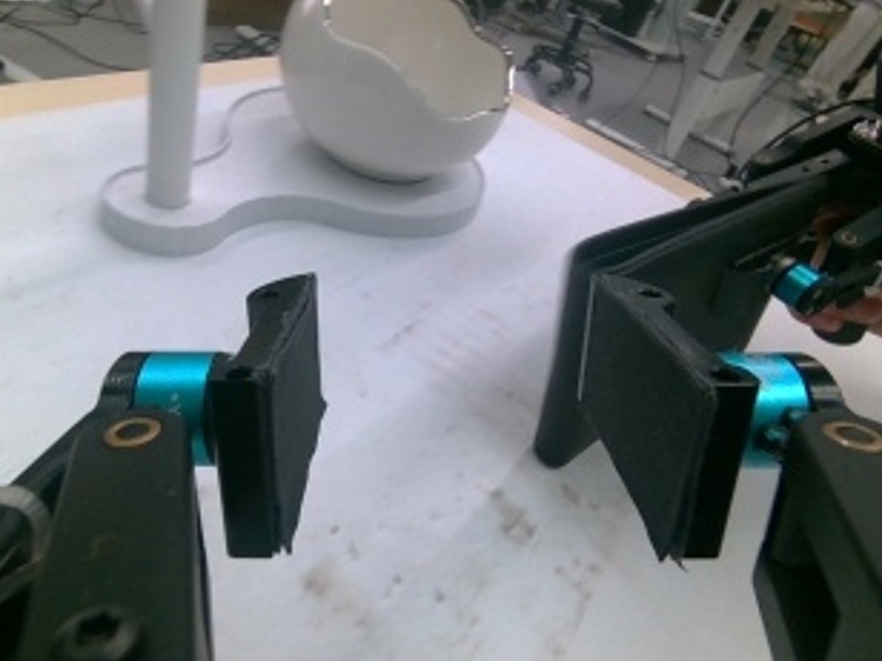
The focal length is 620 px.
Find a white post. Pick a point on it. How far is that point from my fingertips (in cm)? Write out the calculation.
Where the fingertips would meet: at (451, 358), depth ≈ 11.4 cm
White post: at (173, 181), depth ≈ 28.3 cm
Ahead = object depth − fingertip depth = 28.3 − 11.4 = 16.9 cm
Right of the fingertips ≈ -11.2 cm
Down from the fingertips ≈ -7.0 cm
Total distance = √(ahead² + right² + down²) = √(16.9² + (-11.2)² + (-7.0)²) = 21.4 cm
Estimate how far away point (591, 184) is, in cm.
49.8
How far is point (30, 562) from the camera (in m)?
0.063
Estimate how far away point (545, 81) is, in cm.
306.9
